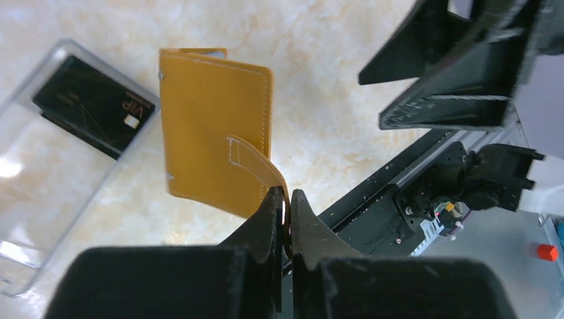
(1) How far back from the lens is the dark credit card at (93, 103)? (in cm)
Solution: The z-distance from the camera to the dark credit card at (93, 103) is 26.6 cm.
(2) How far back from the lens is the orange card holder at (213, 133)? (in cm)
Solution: The z-distance from the camera to the orange card holder at (213, 133) is 17.5 cm.
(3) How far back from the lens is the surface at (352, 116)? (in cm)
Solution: The z-distance from the camera to the surface at (352, 116) is 44.6 cm.
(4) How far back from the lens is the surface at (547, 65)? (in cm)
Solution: The z-distance from the camera to the surface at (547, 65) is 54.8 cm.
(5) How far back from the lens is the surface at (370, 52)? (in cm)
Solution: The z-distance from the camera to the surface at (370, 52) is 46.8 cm.
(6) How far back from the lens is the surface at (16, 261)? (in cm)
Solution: The z-distance from the camera to the surface at (16, 261) is 27.0 cm.
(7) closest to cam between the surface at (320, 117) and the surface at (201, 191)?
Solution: Of the surface at (320, 117) and the surface at (201, 191), the camera is closer to the surface at (201, 191).
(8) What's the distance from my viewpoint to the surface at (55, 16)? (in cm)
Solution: The surface at (55, 16) has a depth from the camera of 29.3 cm.
